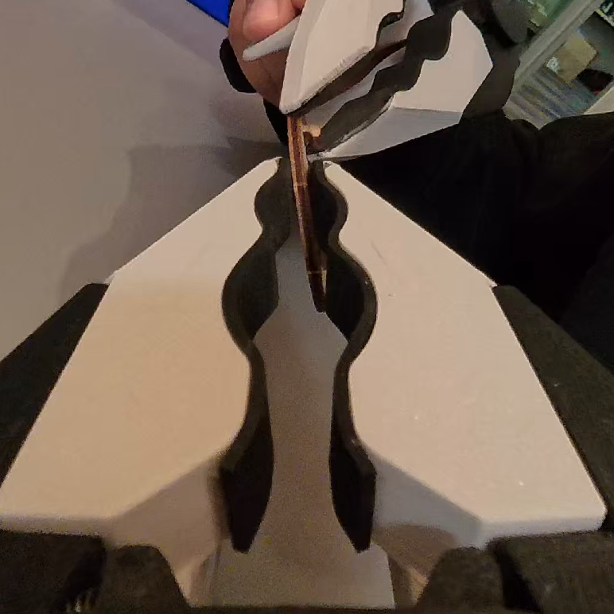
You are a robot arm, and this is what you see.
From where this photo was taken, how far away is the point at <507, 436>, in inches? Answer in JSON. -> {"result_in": 3.0}
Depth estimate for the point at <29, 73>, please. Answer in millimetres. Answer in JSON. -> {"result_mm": 266}
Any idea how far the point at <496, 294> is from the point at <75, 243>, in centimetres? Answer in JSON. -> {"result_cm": 17.3}
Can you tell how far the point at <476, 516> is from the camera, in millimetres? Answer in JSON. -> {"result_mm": 68}
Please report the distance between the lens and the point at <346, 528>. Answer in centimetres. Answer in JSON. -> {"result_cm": 20.9}
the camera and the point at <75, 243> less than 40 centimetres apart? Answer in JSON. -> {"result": true}
